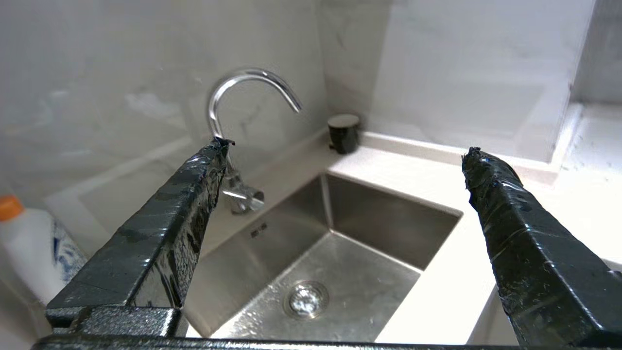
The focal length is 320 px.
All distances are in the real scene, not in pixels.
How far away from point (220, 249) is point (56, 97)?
1.323 ft

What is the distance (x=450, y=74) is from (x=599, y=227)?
409 millimetres

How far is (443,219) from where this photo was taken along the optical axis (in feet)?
2.27

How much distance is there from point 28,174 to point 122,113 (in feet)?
0.57

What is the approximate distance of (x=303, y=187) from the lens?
2.752 feet

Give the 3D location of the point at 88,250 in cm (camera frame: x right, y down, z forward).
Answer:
(-42.6, 13.4, 60.4)

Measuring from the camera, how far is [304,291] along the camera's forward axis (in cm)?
80.0

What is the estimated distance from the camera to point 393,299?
2.452ft

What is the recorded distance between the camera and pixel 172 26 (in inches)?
24.17

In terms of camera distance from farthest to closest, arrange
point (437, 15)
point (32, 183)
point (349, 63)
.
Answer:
1. point (349, 63)
2. point (437, 15)
3. point (32, 183)

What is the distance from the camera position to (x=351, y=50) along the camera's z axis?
2.785 ft

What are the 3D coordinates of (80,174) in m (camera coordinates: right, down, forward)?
(-0.412, -0.011, 0.563)

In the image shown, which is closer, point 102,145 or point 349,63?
point 102,145

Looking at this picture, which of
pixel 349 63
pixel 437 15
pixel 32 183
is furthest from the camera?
pixel 349 63

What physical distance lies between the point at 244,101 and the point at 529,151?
2.151 ft

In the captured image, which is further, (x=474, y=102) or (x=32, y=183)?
(x=474, y=102)

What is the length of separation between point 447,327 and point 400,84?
57.6 cm

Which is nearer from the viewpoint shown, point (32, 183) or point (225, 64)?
point (32, 183)

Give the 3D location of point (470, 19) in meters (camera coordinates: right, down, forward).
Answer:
(0.324, -0.326, 0.634)

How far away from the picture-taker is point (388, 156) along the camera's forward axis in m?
0.88

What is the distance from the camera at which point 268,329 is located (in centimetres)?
72.0

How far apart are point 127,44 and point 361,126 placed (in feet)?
2.03

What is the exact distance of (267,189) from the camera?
0.83 metres
